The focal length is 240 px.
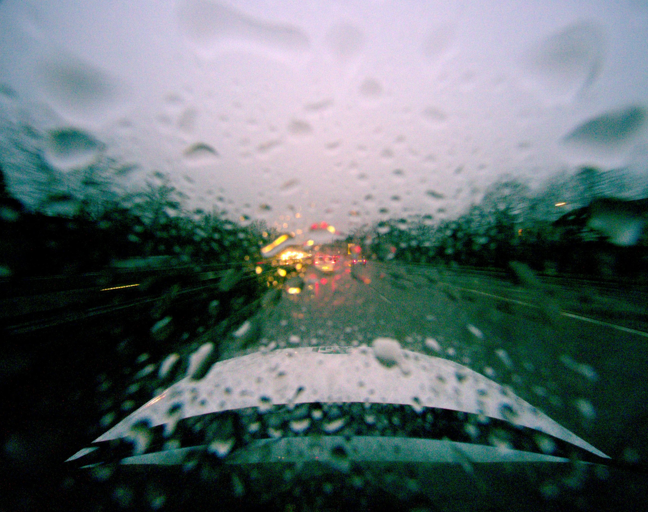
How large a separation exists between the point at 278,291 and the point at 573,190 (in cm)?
2473

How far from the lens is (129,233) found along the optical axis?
2801 centimetres

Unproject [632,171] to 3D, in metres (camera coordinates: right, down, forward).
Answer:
(21.91, -5.90, 17.49)

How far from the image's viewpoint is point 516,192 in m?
28.4

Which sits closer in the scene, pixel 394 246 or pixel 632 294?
pixel 632 294

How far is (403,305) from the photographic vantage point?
7.24 metres

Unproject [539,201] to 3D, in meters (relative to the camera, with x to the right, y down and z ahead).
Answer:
(19.74, -4.93, 22.64)

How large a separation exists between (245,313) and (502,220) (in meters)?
34.3

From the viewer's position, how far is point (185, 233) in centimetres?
3582

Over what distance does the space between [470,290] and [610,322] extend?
4660mm

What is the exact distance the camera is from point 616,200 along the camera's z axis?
18.8 meters

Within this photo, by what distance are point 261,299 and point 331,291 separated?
1068 centimetres

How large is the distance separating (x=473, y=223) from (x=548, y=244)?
10125 millimetres

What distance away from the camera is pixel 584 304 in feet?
23.1

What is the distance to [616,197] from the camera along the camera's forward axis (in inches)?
738

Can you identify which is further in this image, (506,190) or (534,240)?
(506,190)

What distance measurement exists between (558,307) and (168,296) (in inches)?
382

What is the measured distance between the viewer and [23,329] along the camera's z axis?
2.66 metres

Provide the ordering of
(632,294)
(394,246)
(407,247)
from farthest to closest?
(394,246), (407,247), (632,294)

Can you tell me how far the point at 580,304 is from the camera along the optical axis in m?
7.14

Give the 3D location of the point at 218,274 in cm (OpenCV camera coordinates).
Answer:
(-356, 63, 787)

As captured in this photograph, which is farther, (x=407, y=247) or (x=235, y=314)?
(x=407, y=247)

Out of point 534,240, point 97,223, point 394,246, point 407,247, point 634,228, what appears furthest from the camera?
point 394,246
